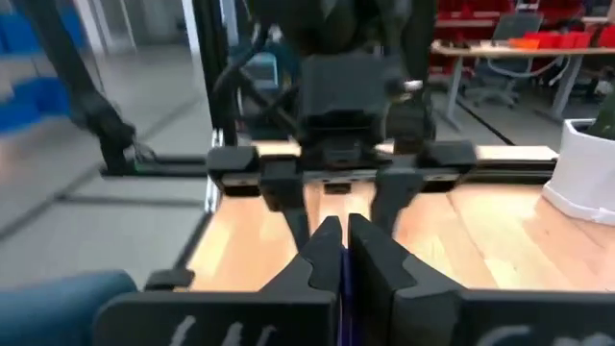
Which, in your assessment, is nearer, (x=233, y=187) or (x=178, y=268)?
(x=233, y=187)

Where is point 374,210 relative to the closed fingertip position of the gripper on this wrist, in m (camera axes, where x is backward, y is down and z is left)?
(-0.092, 0.005, -0.032)

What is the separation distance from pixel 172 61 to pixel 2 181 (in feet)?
11.22

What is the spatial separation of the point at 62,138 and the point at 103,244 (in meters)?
2.03

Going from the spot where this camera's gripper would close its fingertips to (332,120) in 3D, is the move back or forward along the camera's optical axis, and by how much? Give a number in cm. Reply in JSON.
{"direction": "forward", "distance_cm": 6.4}

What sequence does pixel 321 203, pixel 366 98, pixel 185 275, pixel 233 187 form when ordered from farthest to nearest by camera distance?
pixel 321 203 > pixel 185 275 > pixel 233 187 > pixel 366 98

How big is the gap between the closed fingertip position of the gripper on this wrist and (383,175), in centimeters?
9.4

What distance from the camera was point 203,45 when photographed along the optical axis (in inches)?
19.50

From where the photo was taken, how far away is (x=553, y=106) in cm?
315.1

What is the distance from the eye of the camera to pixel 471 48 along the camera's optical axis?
2.88m

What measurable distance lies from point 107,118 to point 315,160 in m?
0.56

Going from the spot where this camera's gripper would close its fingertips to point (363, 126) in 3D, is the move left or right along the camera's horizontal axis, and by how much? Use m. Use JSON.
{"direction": "right", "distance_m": 0.022}

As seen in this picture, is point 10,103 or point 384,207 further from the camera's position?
point 10,103

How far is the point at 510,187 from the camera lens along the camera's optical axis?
583 millimetres

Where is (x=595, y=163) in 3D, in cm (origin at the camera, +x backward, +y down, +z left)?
(-45.7, -1.7, -42.5)

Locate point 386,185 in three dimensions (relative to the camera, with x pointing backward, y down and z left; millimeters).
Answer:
(-196, 6, -49)

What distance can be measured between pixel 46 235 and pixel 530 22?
4412mm

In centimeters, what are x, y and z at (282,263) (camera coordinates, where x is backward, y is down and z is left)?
(-43.3, 12.3, 3.7)

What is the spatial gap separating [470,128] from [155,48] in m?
4.58

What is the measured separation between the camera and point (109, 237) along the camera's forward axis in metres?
1.75

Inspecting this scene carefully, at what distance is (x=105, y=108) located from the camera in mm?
604

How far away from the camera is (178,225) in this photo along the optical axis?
184.2cm

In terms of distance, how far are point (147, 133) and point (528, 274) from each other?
128.38 inches

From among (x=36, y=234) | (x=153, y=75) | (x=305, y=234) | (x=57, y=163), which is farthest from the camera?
(x=153, y=75)

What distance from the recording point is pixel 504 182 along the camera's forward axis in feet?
1.96

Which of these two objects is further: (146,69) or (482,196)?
(146,69)

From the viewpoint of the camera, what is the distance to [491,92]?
11.997 feet
